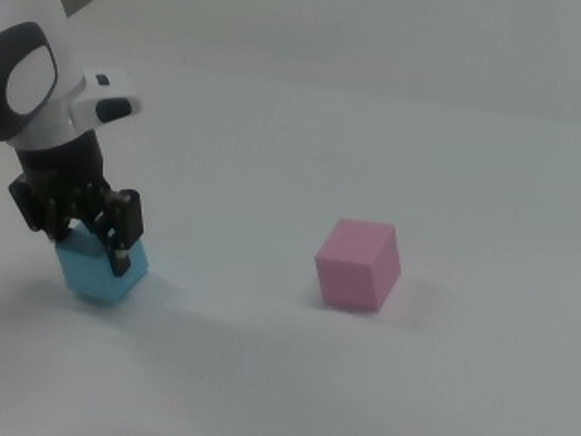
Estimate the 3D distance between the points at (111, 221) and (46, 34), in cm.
22.4
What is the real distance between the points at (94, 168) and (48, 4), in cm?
17.7
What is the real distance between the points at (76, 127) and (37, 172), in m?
0.061
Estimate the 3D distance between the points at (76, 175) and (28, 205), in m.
0.104
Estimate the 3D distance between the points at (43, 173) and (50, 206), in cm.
6.5
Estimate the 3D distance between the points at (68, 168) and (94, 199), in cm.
4.7
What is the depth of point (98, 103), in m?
1.035
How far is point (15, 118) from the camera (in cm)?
92.2
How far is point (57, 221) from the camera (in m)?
1.130
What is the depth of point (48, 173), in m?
1.052
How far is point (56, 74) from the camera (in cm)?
100.2
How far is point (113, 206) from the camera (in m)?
1.078
